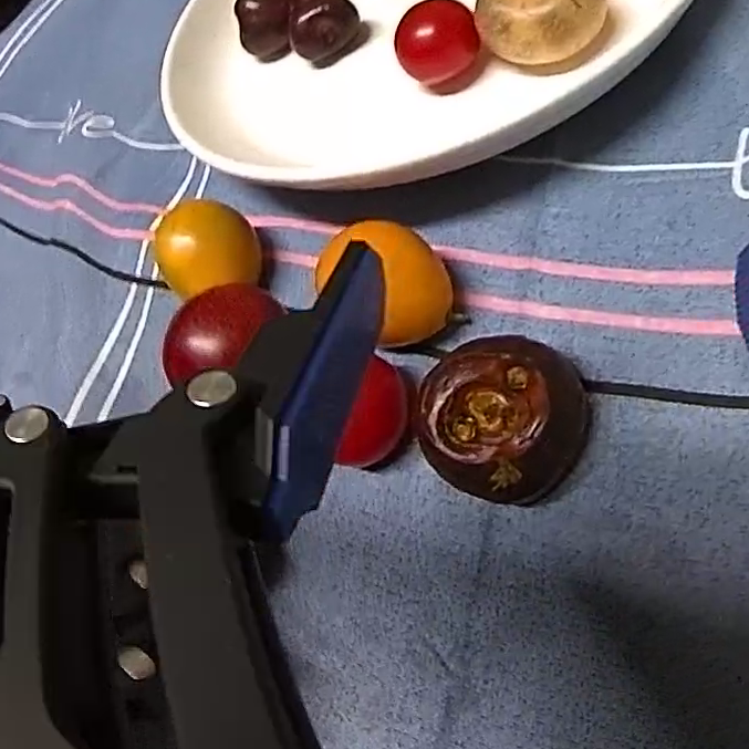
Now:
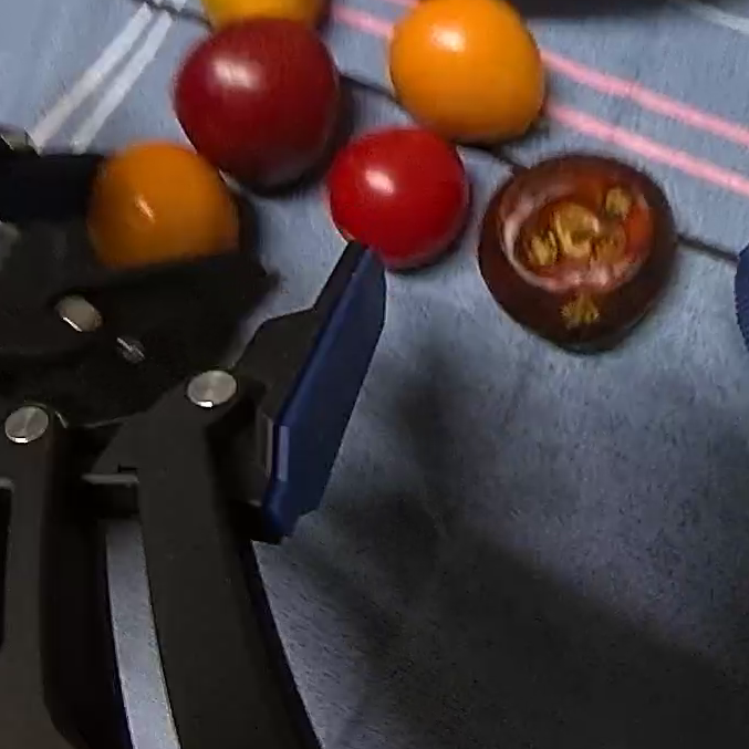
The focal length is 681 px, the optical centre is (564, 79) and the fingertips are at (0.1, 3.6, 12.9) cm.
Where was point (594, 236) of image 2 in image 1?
[502, 410]
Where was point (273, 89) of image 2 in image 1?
[233, 346]
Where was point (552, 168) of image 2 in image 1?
[456, 360]
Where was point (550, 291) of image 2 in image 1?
[475, 463]
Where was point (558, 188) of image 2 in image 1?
[463, 377]
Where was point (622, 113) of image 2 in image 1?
[527, 286]
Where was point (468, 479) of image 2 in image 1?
[460, 625]
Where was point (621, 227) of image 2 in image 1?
[522, 397]
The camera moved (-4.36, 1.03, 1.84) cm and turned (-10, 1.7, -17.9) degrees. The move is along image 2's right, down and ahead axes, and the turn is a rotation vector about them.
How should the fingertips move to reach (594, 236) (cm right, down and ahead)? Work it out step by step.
Match in image 1: (502, 410)
Lens distortion: too large to triangulate
Depth by eye ≈ 13.4 cm
Right of the camera = (x - centre x) * depth / focal length = (594 - 564) * 13.4 / 681 = 0.6 cm
Down from the camera = (y - centre y) * depth / focal length = (236 - 79) * 13.4 / 681 = 3.1 cm
Offset = (right, down, depth) - fingertips = (0.6, 3.1, 13.4) - (0.1, 3.6, 12.9) = (0.5, -0.5, 0.5) cm
Is that point where the fingertips would close? maybe
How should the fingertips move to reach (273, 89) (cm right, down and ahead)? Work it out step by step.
Match in image 1: (233, 346)
Lens distortion: too large to triangulate
Depth by eye ≈ 14.1 cm
Right of the camera ≈ -6.4 cm
Down from the camera ≈ 0.2 cm
Offset = (right, down, depth) - fingertips = (-6.4, 0.2, 14.1) - (0.1, 3.6, 12.9) = (-6.5, -3.4, 1.2) cm
Is that point where the fingertips would close? no
